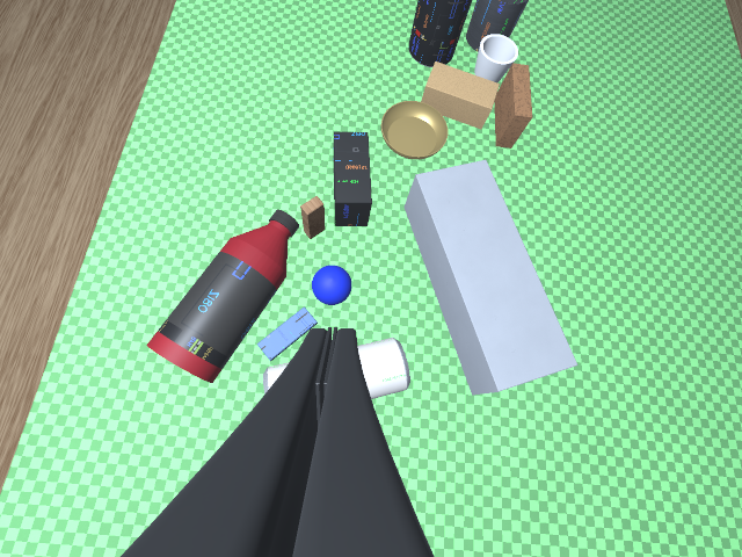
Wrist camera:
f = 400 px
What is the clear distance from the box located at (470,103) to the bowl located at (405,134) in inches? 0.4 in
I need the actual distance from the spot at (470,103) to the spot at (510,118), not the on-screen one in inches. 2.2 in
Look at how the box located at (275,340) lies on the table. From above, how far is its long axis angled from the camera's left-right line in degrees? 42 deg
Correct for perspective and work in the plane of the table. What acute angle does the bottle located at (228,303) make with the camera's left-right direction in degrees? 60 deg
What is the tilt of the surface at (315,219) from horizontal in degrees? 90 deg
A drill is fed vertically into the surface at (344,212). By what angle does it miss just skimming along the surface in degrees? 0 deg
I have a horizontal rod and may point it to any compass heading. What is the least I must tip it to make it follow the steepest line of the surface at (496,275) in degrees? 0 deg
